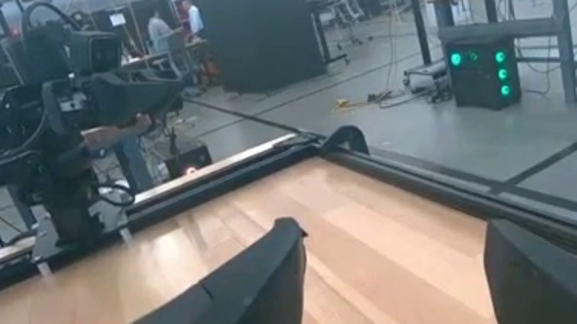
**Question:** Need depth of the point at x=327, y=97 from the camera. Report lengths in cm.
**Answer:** 478.8 cm

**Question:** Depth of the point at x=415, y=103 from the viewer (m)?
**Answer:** 4.187 m

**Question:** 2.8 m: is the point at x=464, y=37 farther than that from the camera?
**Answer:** yes

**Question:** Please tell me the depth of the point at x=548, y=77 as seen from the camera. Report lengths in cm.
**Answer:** 357.5 cm

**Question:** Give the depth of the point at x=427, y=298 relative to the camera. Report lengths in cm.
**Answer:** 38.1 cm

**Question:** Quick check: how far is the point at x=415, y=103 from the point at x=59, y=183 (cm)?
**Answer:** 380.2 cm

